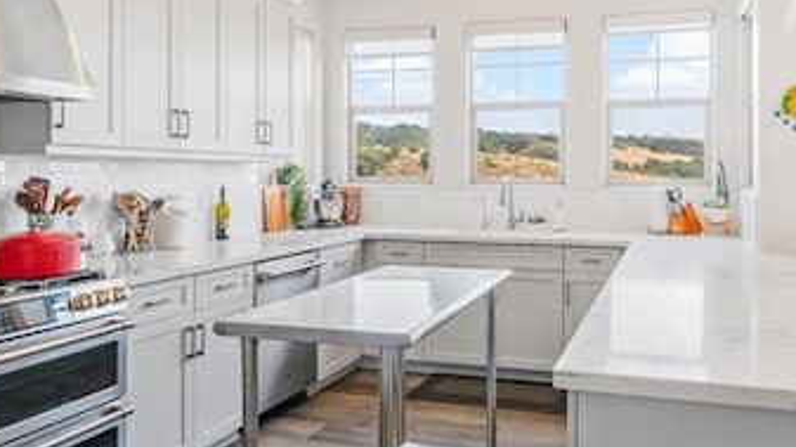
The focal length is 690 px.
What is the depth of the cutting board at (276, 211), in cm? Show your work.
Endpoints: (275, 183), (277, 232)
True size ≈ 32.5 cm
Size in the image = √((277 - 275)² + (232 - 183)²) = 49 px
Depth = focal length × true size / size in the image = 690 × 32.5 / 49 = 457.7 cm
